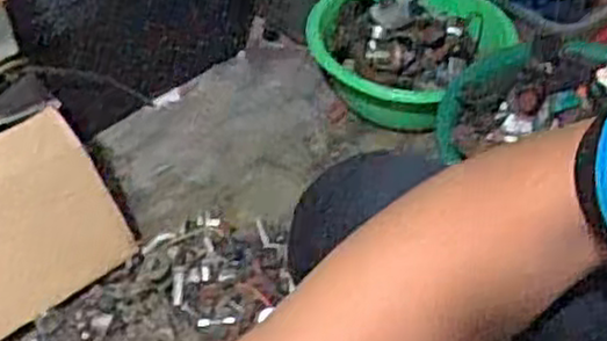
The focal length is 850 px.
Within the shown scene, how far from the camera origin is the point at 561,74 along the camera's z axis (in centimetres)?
93.4

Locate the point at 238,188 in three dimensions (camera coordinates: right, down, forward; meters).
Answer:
(-0.080, 0.022, 1.063)

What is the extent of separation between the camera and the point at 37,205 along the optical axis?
908mm

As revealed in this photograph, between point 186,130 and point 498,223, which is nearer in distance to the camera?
point 498,223

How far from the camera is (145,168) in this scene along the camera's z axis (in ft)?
3.44

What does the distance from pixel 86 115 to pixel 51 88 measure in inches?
3.16

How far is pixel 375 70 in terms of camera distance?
3.411 ft

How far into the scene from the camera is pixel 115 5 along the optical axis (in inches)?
44.37

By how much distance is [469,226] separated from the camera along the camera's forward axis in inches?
14.75

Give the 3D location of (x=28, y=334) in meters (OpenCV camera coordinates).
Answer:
(-0.282, 0.169, 0.891)

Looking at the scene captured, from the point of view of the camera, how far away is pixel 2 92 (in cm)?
93.0

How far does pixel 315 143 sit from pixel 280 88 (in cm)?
9.9

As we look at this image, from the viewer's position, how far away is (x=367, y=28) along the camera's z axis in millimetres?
1077

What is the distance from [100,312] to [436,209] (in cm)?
60.9

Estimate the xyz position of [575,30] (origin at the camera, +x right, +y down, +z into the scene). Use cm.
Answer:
(36.9, -19.0, 114.2)

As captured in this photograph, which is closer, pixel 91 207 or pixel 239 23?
pixel 91 207

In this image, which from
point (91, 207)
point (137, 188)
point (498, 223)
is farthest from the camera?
point (137, 188)

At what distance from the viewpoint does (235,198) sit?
1056 mm

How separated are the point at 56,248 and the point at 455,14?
0.59 metres

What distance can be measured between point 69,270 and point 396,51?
1.519ft

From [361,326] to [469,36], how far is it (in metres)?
0.82

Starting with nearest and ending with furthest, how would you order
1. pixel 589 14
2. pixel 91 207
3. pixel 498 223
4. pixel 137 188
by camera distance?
1. pixel 498 223
2. pixel 91 207
3. pixel 137 188
4. pixel 589 14

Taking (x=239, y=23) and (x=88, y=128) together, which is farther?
(x=239, y=23)
